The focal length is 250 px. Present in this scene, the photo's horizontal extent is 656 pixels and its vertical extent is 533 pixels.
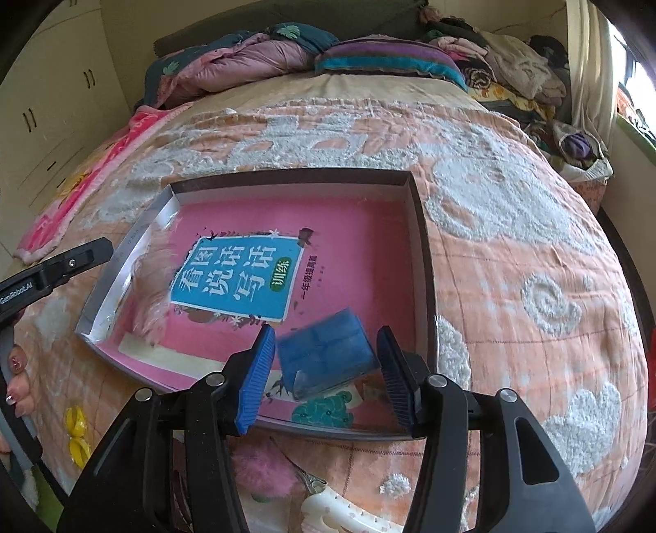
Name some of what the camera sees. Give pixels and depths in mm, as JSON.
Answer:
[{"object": "blue box", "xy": [328, 353], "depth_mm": 104}, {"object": "tray", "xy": [422, 263], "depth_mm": 170}]

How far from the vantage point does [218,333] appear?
0.588 feet

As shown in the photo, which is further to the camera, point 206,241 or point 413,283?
point 206,241

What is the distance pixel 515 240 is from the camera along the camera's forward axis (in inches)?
8.15

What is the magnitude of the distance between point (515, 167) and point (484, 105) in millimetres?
1117

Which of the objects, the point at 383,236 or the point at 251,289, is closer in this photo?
the point at 251,289

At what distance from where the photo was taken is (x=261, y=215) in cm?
26.0

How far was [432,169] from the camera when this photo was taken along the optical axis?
0.294 metres

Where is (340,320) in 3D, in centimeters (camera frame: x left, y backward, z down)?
(-0.6, -11.3, 2.4)

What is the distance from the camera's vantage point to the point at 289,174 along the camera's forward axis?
0.827 ft

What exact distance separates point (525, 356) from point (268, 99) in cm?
80.4

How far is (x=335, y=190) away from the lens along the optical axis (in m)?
0.253

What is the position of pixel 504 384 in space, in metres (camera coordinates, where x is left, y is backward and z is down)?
(-0.126, -0.132, 0.082)

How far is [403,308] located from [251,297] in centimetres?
11.8

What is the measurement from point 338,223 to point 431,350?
0.152m

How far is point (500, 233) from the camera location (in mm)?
215

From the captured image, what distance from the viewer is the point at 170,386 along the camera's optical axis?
15.2 cm

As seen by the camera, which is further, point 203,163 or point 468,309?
point 203,163
